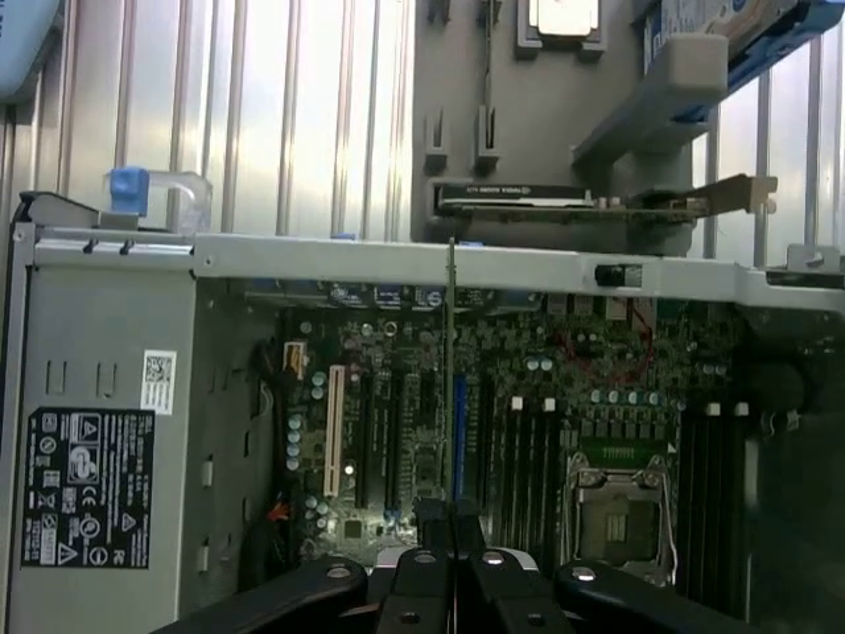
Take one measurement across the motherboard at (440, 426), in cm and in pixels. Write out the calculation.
Physical span ~ 27.7 cm
Opposite edges: (283, 416), (680, 443)
Apparent span = sqrt((680 - 283)**2 + (443 - 416)**2) = 398 px
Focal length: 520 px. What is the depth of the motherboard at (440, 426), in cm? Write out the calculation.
Depth = focal length * physical span / apparent span = 520 * 27.7 / 398 = 36.2 cm
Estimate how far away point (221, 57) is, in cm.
37.7
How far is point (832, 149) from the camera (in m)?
0.397
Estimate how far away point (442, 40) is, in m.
0.377
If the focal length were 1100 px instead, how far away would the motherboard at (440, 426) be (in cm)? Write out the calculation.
Depth = focal length * physical span / apparent span = 1100 * 27.7 / 398 = 76.6 cm
